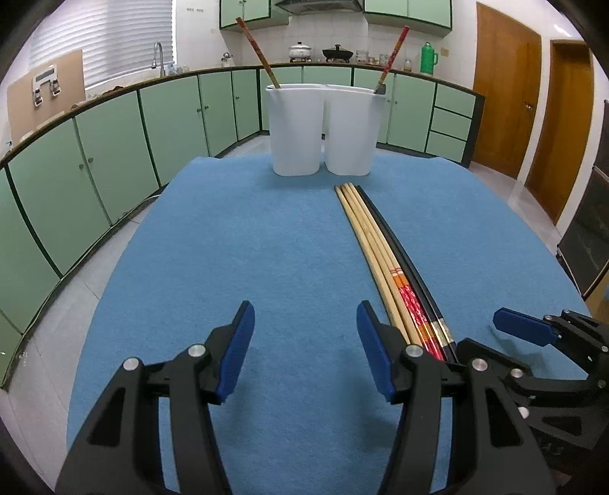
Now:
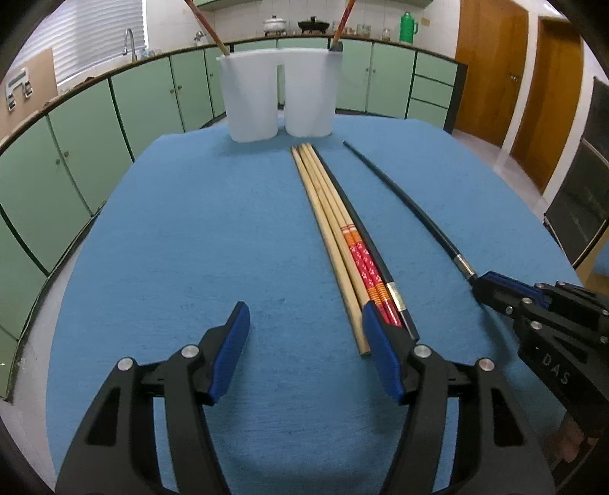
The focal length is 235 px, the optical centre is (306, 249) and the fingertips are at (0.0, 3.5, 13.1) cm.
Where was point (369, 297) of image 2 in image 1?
[417, 335]
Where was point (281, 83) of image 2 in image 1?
[326, 120]
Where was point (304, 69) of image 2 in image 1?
[350, 109]
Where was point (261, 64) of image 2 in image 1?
[310, 99]
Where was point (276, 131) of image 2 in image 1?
[318, 168]
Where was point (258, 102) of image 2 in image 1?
[304, 137]
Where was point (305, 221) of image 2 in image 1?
[354, 262]
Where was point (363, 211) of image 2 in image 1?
[408, 255]
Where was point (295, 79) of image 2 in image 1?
[340, 117]
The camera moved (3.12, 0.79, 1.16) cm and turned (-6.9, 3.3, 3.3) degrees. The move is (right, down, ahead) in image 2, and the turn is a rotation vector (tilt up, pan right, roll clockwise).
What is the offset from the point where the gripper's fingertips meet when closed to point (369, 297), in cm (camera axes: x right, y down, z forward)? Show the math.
Match in image 1: (417, 335)
Lens distortion: too large to triangulate
Estimated depth ≈ 13.1 cm
Right of the camera ≈ 3.7 cm
Down from the camera ≈ 2.8 cm
From the fingertips = (right, down, depth) - fingertips = (3.7, 2.8, 13.1) - (0.0, 3.5, 13.1) = (3.7, -0.7, 0.0) cm
Would the fingertips close on that exact spot? maybe
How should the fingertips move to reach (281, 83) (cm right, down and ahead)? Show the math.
Match in image 1: (326, 120)
Lens distortion: too large to triangulate
Estimated depth ≈ 23.7 cm
Right of the camera ≈ -3.1 cm
Down from the camera ≈ -20.6 cm
From the fingertips = (right, down, depth) - fingertips = (-3.1, -20.6, 23.7) - (0.0, 3.5, 13.1) = (-3.1, -24.1, 10.6) cm
Would the fingertips close on that exact spot? no
